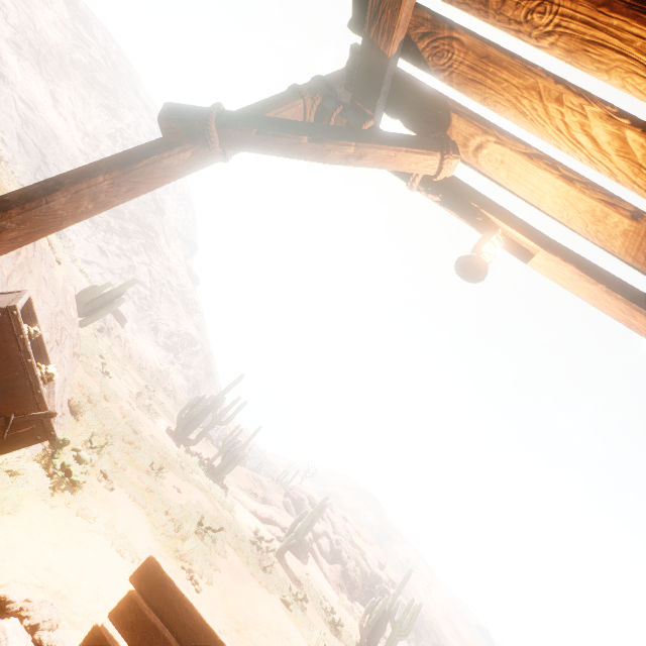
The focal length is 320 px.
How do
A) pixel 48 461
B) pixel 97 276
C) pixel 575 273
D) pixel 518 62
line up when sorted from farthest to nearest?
pixel 97 276
pixel 48 461
pixel 575 273
pixel 518 62

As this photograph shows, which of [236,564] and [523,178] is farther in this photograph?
[236,564]

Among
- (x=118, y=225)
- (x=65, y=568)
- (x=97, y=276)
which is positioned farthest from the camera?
(x=118, y=225)

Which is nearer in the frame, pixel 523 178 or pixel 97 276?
pixel 523 178

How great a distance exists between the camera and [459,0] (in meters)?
2.05

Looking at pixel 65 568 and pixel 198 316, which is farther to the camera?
pixel 198 316

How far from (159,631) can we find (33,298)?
465 centimetres

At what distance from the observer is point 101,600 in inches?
152

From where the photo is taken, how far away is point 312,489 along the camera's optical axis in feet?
258

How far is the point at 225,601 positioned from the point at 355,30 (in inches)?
370

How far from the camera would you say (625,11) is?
1.66m

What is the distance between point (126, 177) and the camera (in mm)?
2184

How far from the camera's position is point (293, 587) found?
43.2 feet

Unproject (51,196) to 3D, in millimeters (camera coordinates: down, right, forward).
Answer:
(-773, -1654, 1971)

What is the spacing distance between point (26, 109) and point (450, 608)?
376 feet

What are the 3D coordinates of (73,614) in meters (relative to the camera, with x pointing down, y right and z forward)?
(3.00, -2.57, 3.32)

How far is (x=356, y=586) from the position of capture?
23609mm

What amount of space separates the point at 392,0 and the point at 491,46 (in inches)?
28.8

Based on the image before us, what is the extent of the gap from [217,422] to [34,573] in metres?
18.3

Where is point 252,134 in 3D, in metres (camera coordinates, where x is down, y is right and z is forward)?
(-1.33, -0.49, 2.28)

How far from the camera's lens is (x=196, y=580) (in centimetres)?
630

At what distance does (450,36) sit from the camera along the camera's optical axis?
221 centimetres

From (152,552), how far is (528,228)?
7.56 metres
